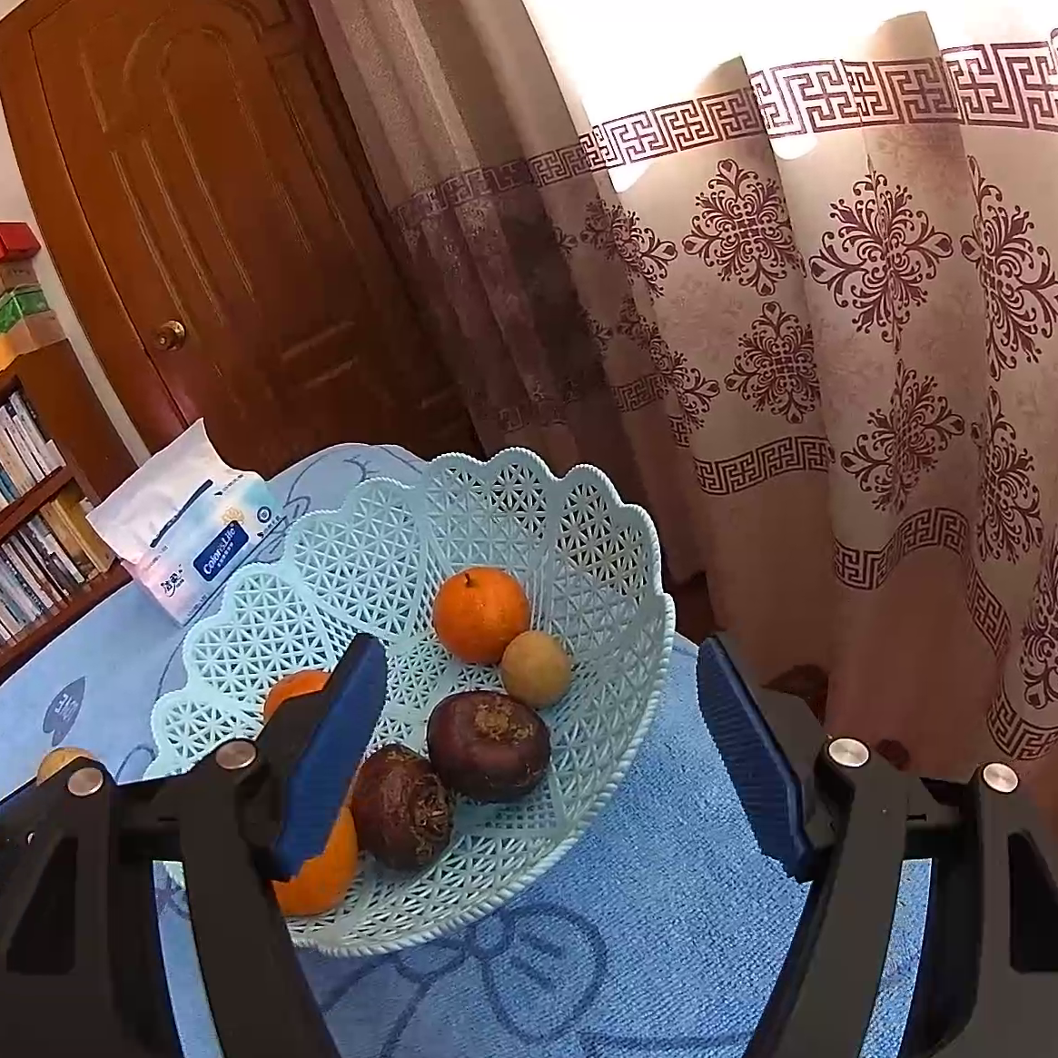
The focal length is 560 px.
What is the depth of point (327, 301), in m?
1.169
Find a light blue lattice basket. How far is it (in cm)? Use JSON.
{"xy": [369, 563], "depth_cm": 27.2}
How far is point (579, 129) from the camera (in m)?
0.573
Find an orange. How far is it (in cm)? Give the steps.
Position in the image: (479, 612)
Opposite edges: (447, 647), (512, 575)
Size in the image = sqrt((512 - 447)**2 + (647 - 575)**2) = 97 px
Real size ~ 4.0 cm
Distance = focal length * real size / size in the image = 560 * 4.0 / 97 = 23.1 cm
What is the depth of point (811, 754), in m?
0.073
